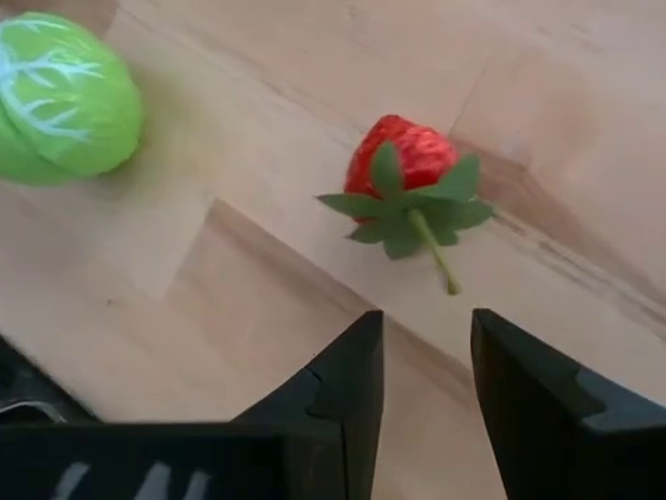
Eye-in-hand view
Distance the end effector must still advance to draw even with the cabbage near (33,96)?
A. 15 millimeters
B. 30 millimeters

B

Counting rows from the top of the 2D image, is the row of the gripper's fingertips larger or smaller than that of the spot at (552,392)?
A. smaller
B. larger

A

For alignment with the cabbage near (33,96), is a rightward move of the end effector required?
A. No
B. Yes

A

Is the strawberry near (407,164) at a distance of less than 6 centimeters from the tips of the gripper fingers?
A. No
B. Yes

B

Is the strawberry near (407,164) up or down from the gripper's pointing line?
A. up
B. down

A

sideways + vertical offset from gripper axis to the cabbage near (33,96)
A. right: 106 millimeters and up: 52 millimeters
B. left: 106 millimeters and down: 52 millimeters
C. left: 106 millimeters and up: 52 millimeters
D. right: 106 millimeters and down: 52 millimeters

C

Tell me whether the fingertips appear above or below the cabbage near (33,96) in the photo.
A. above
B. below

B

